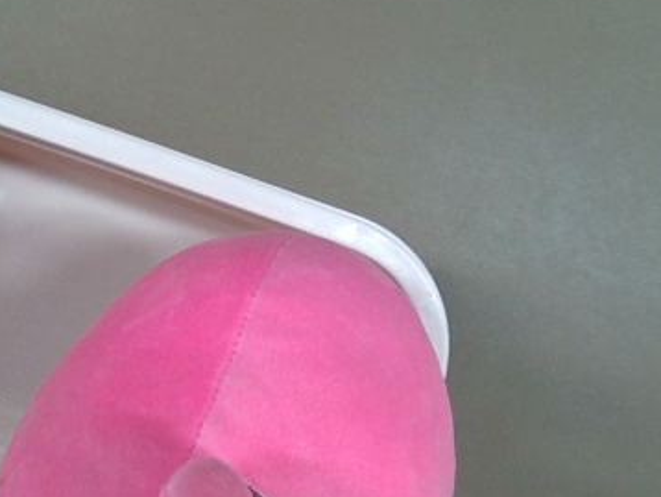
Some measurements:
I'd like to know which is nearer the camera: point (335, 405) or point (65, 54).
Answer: Point (335, 405).
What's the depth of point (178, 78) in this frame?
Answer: Roughly 423mm.
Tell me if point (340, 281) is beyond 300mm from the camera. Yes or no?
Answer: No.
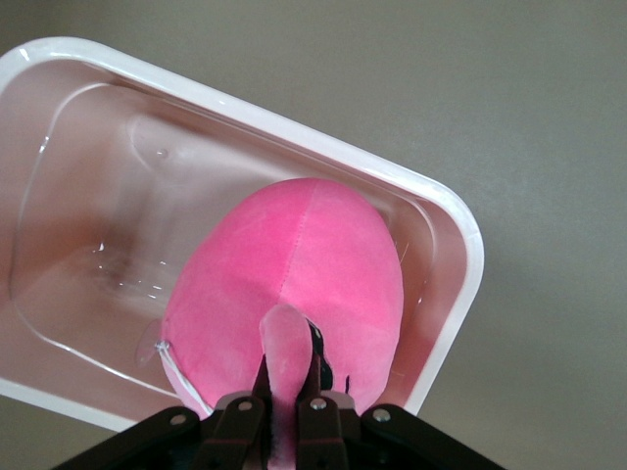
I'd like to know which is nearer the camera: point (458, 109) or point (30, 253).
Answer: Point (30, 253).
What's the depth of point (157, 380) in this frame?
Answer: Roughly 307mm.
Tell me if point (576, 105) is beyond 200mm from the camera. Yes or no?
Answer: Yes.
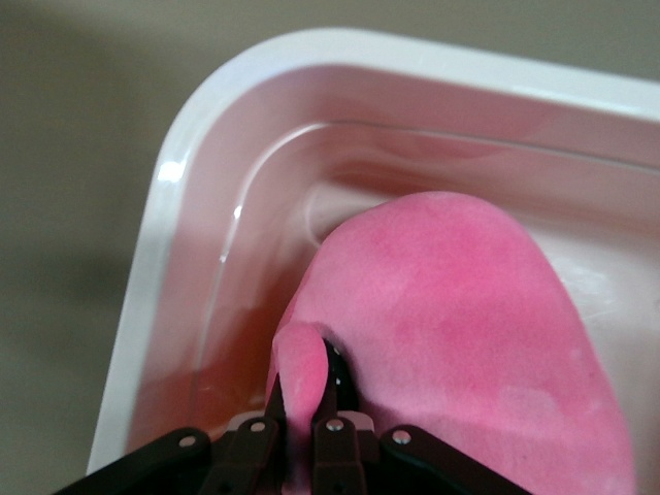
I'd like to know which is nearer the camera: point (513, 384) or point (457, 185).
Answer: Point (513, 384).
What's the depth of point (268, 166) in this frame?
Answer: Roughly 183mm.
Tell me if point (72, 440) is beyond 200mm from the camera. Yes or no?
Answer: Yes.
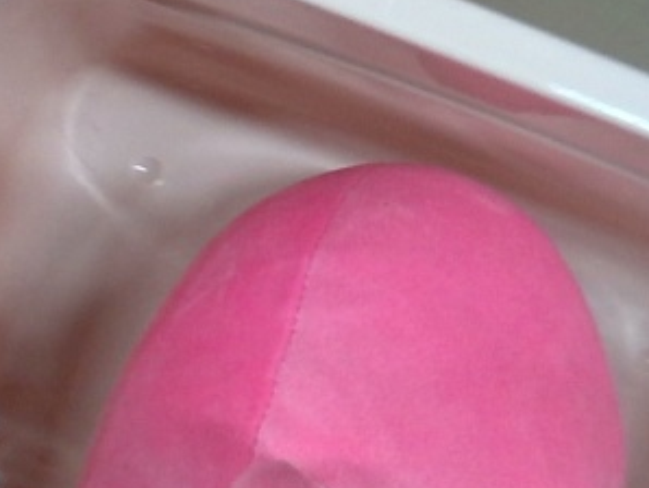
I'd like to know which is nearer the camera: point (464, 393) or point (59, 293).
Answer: Point (464, 393).
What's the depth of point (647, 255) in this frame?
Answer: Roughly 314mm.
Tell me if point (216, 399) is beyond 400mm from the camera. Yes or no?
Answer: No.
